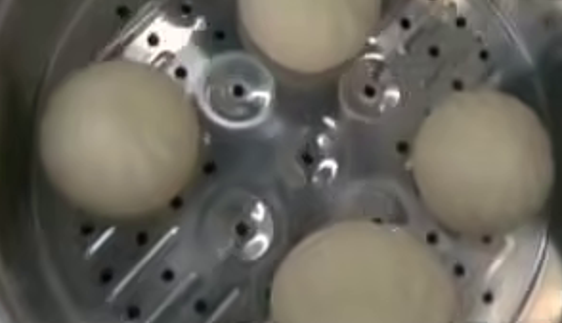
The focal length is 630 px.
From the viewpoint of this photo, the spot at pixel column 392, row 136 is 33.5 centimetres away.
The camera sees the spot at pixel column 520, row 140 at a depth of 30.8 centimetres.
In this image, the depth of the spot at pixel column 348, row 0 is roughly 30.6 centimetres.
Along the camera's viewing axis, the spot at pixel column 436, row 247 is 32.9 centimetres out.
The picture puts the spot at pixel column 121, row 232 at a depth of 32.6 centimetres.
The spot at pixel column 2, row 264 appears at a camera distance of 25.6 centimetres.
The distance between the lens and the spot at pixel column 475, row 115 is 31.7 centimetres.
